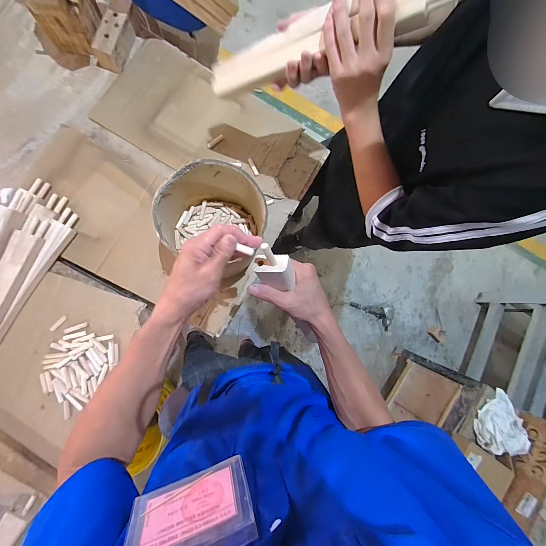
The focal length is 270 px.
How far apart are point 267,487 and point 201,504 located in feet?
0.193

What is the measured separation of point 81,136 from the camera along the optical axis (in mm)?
667

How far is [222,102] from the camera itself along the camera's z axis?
71.0 cm

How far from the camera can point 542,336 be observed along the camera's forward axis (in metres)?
1.209

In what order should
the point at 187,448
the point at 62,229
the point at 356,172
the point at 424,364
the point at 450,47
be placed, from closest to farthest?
the point at 187,448 → the point at 450,47 → the point at 356,172 → the point at 62,229 → the point at 424,364

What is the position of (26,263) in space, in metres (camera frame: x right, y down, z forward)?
(-0.535, -0.021, 0.582)

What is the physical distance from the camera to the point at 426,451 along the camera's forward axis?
0.342m

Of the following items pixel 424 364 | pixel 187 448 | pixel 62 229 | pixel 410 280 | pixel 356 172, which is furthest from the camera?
pixel 410 280

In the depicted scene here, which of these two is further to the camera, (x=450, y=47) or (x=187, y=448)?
(x=450, y=47)

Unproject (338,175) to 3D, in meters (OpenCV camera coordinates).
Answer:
(0.160, -0.238, 0.653)

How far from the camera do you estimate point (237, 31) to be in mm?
1553

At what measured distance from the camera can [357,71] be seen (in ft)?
1.230

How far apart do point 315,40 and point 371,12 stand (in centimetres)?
9.8

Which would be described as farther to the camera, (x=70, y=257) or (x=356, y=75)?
(x=70, y=257)

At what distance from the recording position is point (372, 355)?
1514mm

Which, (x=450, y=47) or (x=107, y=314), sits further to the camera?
(x=107, y=314)

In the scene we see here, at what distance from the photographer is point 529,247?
66.17 inches

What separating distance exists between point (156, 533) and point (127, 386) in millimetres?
172

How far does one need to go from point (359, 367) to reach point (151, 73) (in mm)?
857

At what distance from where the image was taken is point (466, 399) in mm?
1028

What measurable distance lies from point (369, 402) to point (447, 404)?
0.893 m

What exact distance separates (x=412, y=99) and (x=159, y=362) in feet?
1.792

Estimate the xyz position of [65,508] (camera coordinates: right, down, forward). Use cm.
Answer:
(-20.9, 23.7, 27.0)
